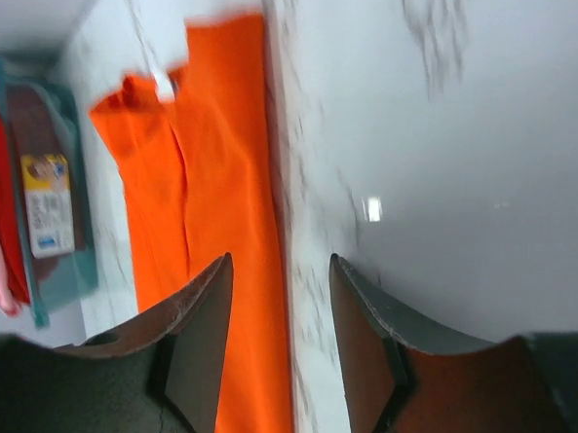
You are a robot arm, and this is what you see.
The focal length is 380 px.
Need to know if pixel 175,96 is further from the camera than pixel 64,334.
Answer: No.
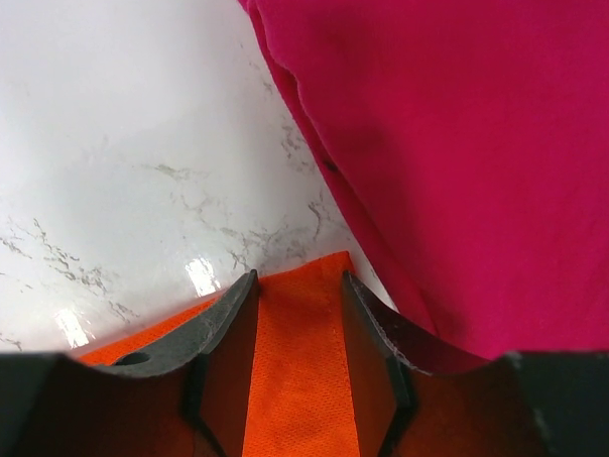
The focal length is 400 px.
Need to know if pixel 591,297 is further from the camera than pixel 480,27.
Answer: Yes.
